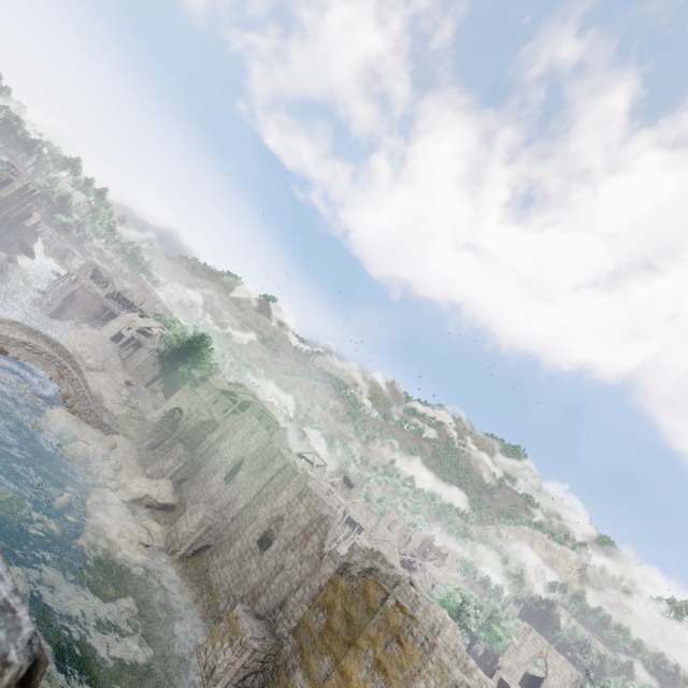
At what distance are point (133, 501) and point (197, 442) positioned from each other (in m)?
12.0

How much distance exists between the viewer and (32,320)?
5319 cm

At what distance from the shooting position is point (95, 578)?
20266 millimetres

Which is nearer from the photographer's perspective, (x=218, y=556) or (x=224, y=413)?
(x=218, y=556)

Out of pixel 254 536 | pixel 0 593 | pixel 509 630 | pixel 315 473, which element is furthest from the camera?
pixel 315 473

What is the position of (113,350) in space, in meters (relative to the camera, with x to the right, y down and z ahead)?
(-39.23, 1.19, 58.53)

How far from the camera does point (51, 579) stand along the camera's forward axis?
18406 mm

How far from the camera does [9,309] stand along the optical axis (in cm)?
4894

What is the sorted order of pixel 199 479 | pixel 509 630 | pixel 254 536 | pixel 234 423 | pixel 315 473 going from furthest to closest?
pixel 315 473
pixel 509 630
pixel 234 423
pixel 199 479
pixel 254 536

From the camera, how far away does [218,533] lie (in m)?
27.8

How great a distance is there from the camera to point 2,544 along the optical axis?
18.2m

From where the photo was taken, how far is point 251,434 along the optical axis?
114 feet

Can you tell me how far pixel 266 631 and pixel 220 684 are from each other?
3149mm

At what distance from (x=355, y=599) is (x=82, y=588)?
609 inches

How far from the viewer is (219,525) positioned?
27594mm

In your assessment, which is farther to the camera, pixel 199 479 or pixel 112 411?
pixel 112 411

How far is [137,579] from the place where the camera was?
22172 mm

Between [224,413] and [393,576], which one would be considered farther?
[224,413]

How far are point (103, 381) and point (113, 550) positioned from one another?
29252 mm

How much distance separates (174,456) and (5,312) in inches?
1396

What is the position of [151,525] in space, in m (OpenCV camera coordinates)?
(-14.92, 14.00, 26.59)

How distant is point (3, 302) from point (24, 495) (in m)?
41.7

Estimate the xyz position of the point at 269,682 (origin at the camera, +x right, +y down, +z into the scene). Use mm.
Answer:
(-4327, 19579, 19922)
